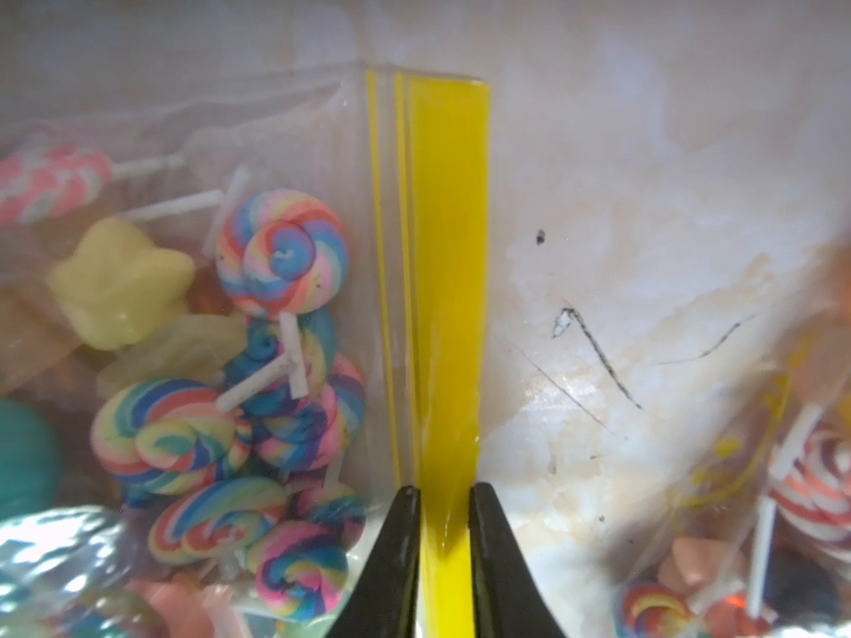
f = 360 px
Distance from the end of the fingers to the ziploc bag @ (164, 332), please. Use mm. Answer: The ziploc bag @ (164, 332) sits 76 mm from the gripper's fingertips.
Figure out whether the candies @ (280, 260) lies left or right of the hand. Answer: Compared with the jaws, the candies @ (280, 260) is off to the left.
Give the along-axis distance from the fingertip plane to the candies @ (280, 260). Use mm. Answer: In the pointing direction, the distance still to close between the jaws and the candies @ (280, 260) is 8 mm.
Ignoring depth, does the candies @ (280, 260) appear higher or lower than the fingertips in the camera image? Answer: In the camera image, the candies @ (280, 260) appears higher than the fingertips.
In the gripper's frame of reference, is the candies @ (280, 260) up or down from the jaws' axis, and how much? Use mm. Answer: The up/down offset of the candies @ (280, 260) from the tool axis, in the gripper's own frame, is 63 mm up.
